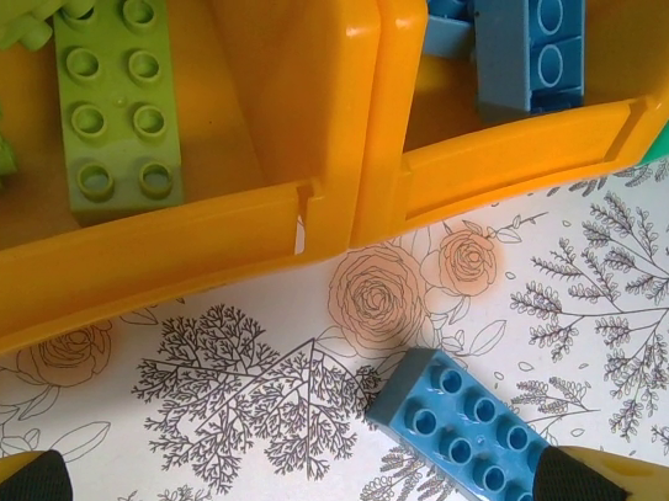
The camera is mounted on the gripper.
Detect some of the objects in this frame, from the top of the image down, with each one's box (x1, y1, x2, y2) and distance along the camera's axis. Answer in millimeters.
green toy brick: [54, 0, 182, 225]; 134 mm
blue toy brick: [473, 0, 585, 122]; 155 mm
blue toy brick: [423, 16, 474, 59]; 167 mm

